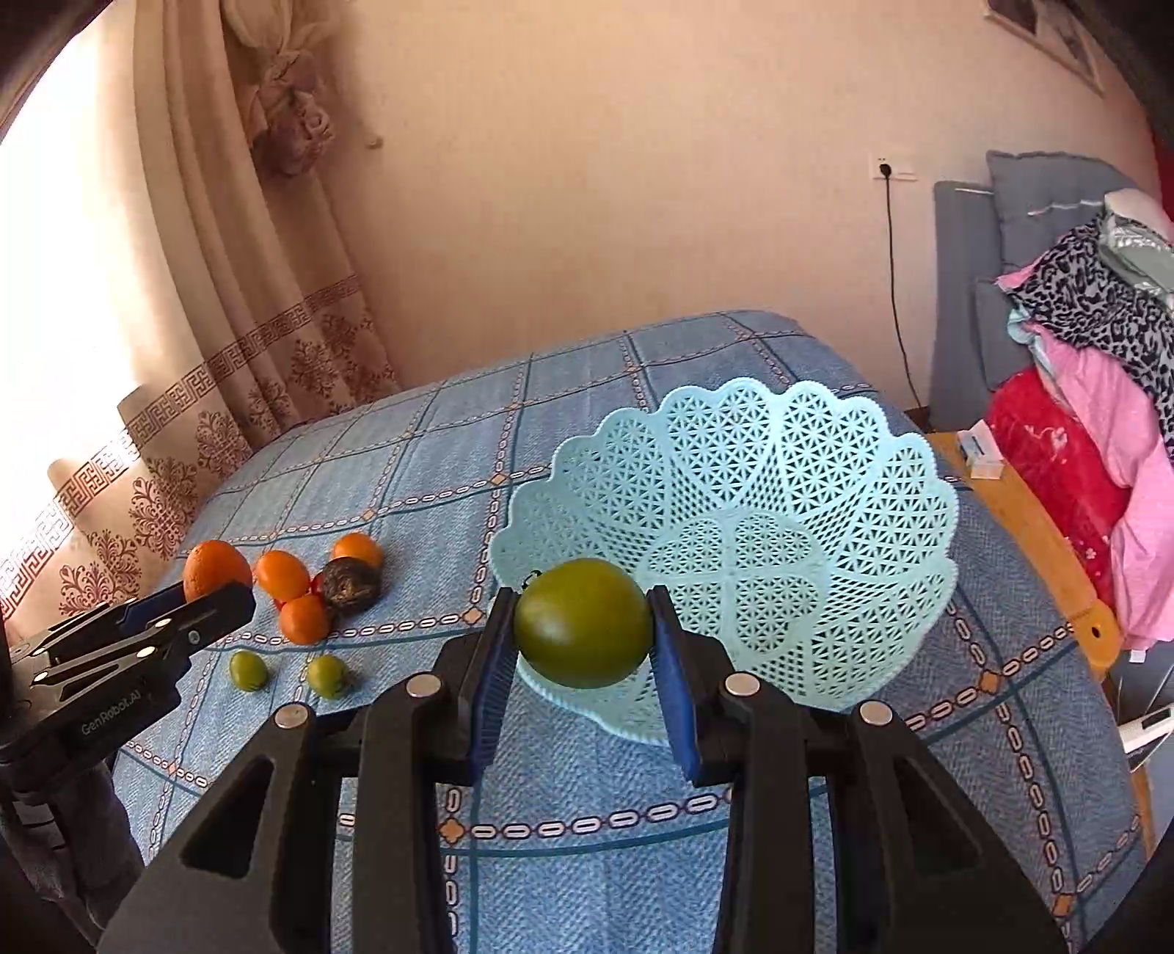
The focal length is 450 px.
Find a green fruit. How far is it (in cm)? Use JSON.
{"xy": [585, 617], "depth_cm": 10.1}
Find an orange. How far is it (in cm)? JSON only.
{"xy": [283, 574], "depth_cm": 26.2}
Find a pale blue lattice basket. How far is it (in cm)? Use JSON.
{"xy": [797, 531], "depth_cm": 22.9}
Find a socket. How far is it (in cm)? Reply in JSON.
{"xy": [902, 164], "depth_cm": 80.3}
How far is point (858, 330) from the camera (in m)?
1.138
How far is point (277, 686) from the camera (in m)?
0.239
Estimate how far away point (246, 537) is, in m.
0.387
